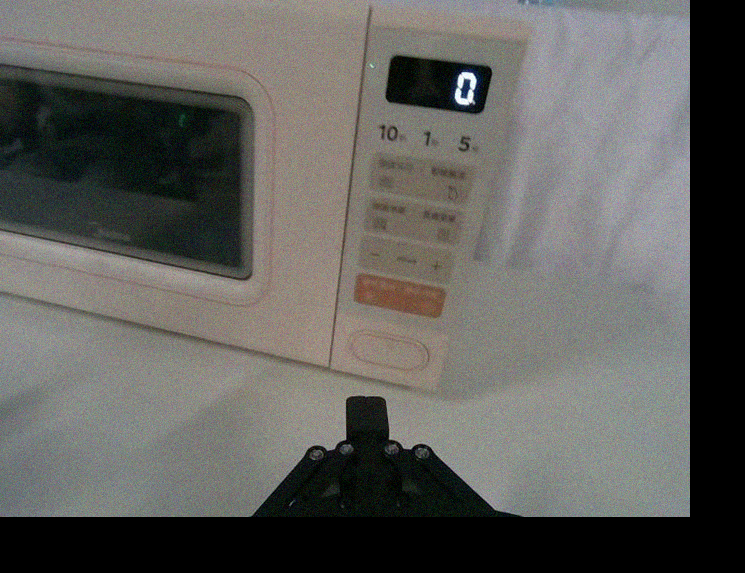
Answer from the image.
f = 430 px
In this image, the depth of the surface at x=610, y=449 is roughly 0.30m.
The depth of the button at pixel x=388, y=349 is 0.30m.
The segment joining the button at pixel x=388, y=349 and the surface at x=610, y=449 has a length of 0.17m.
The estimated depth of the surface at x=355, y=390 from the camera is 0.32m.
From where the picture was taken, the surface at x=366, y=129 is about 0.24m away.
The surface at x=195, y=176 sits 0.28m from the camera.
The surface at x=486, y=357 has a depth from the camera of 0.37m.
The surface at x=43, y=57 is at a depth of 0.26m.
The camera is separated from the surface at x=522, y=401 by 0.33m.
